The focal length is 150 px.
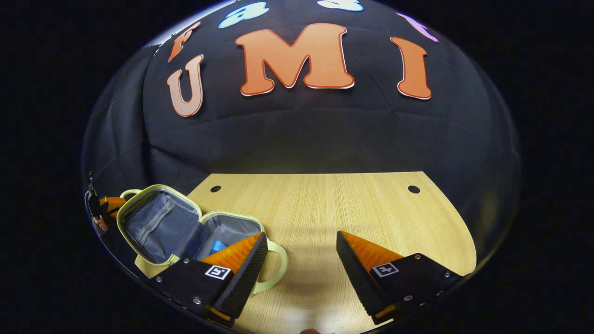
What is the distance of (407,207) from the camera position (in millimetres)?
392

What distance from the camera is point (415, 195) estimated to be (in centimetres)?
42.8

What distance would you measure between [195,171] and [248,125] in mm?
483

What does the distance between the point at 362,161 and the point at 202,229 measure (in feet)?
2.02

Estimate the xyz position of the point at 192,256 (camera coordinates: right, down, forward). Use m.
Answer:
(-0.277, 0.253, 0.247)

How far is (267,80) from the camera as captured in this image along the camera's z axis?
15.16 inches

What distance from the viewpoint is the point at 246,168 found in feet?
2.12

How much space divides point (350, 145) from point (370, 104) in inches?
7.33

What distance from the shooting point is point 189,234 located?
27.9 cm

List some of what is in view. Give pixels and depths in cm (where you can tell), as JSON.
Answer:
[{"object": "small cream suitcase", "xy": [158, 222]}, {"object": "wooden table", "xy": [324, 200], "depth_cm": 48.7}]

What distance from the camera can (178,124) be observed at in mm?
511

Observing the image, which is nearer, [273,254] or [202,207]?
[273,254]

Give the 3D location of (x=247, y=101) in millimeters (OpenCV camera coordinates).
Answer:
(-180, -272, 442)

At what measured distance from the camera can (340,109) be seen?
424mm

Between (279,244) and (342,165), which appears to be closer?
(279,244)

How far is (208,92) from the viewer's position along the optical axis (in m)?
0.42

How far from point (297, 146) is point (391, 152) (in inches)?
14.77

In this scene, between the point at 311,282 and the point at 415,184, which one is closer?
the point at 311,282
